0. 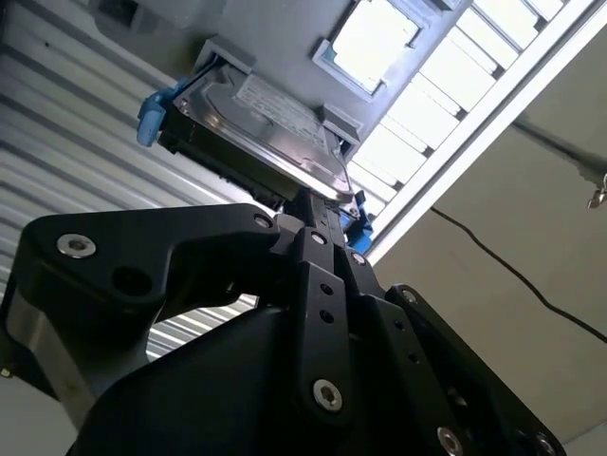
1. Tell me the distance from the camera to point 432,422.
65mm.
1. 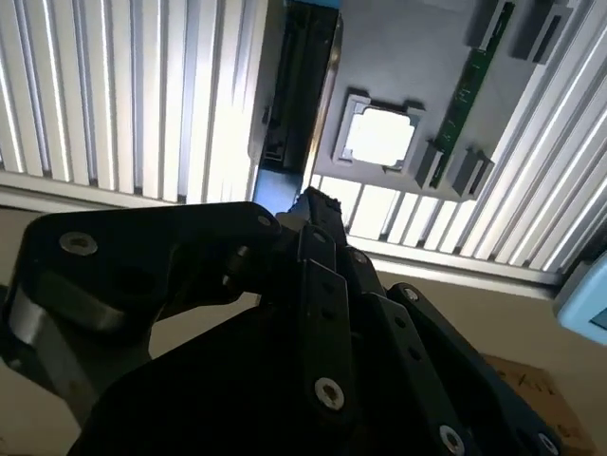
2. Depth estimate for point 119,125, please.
312mm.
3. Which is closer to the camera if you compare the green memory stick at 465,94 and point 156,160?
The green memory stick at 465,94.
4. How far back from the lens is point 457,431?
65mm.
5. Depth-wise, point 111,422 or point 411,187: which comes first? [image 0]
Point 111,422.
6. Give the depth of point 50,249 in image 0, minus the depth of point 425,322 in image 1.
-37mm.
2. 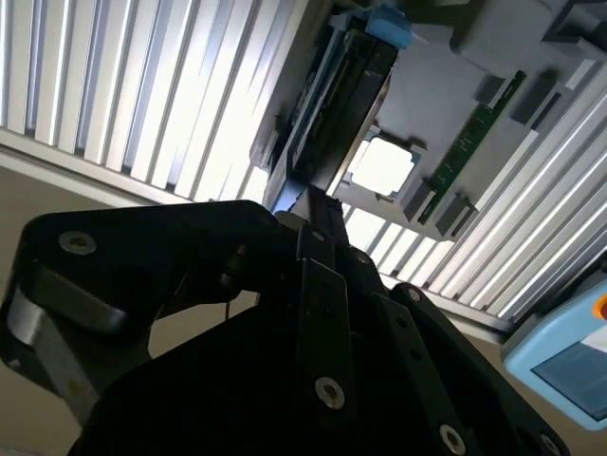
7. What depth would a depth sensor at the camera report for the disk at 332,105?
155mm.
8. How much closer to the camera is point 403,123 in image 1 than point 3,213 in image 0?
61mm.
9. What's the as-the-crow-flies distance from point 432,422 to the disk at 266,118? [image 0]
171mm.
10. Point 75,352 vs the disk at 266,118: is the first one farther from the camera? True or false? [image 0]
False.
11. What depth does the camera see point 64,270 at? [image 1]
64mm.
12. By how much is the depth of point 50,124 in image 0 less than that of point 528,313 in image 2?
114mm.
